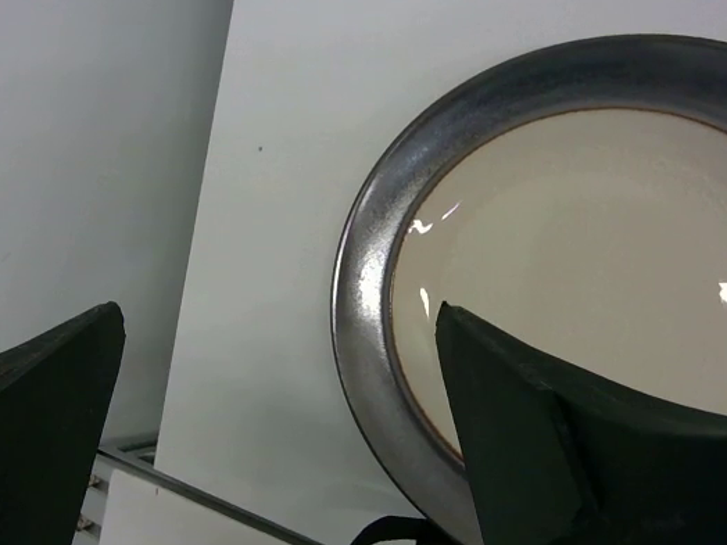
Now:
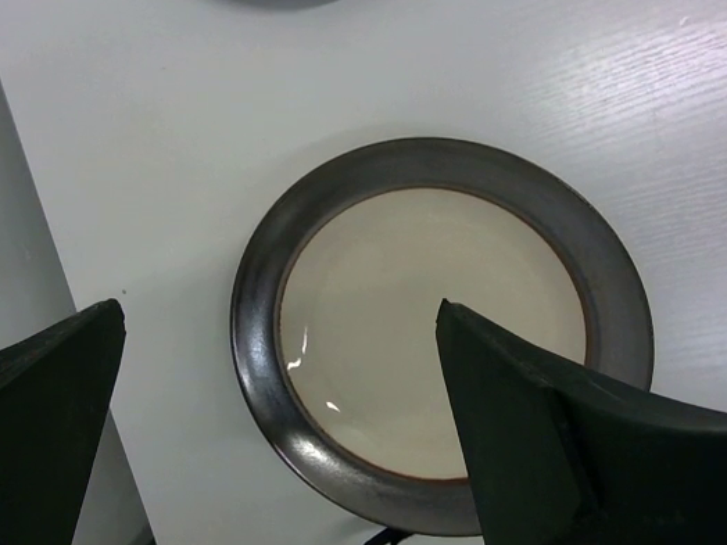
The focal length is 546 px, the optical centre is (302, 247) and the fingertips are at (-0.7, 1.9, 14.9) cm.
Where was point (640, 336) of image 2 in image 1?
out of view
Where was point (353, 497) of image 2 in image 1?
[397, 458]
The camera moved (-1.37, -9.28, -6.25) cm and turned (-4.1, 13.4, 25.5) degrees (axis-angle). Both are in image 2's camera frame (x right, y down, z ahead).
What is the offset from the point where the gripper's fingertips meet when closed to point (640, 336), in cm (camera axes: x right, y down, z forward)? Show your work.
Match in image 1: out of view, so can't triangulate
Estimated depth ≈ 26.6 cm
Right of the camera ≈ 16.7 cm
Down from the camera ≈ 4.4 cm
From the fingertips = (right, down, depth) − fingertips = (16.7, 4.4, 26.6) − (-0.7, 1.9, 14.9) = (17.4, 2.5, 11.7) cm
Is that point where the fingertips would close? no
